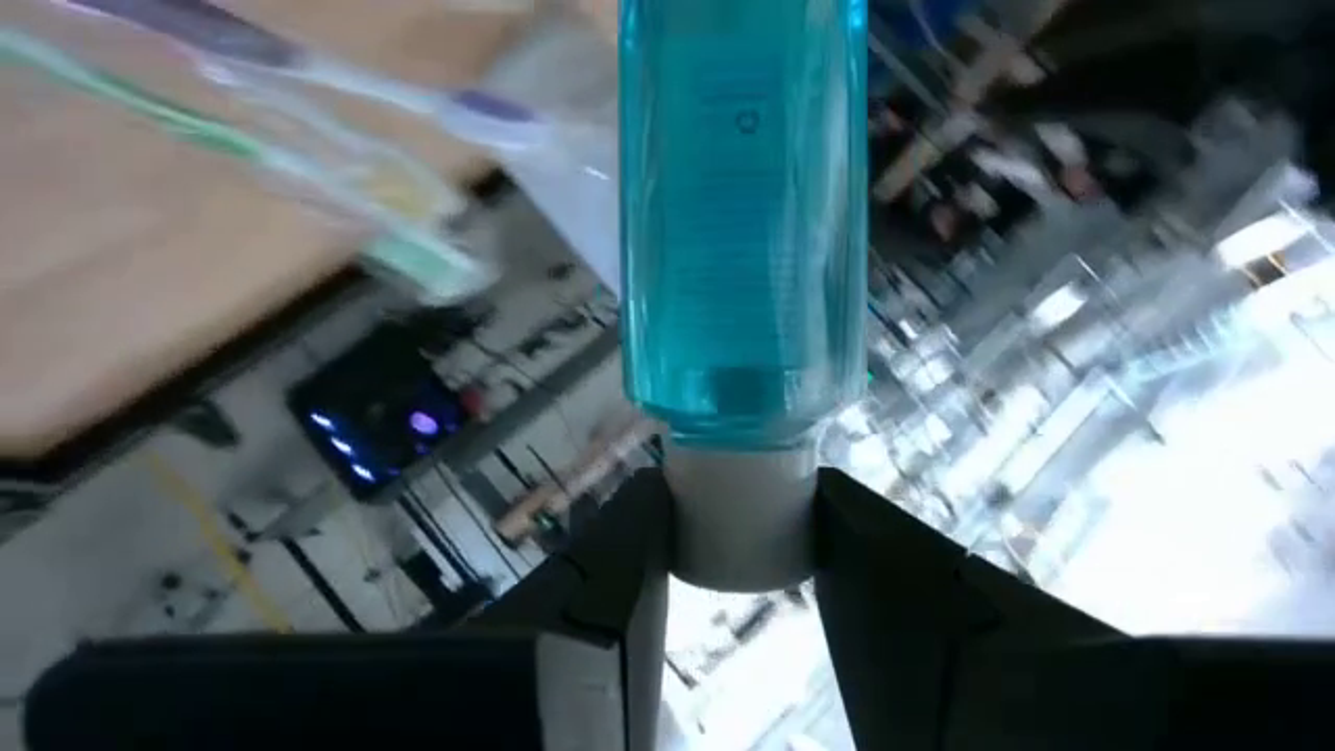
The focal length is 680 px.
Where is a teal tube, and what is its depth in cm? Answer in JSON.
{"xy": [741, 209], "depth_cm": 8.0}
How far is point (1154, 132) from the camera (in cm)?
25.8
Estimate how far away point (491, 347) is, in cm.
286.3
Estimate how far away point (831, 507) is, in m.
0.089
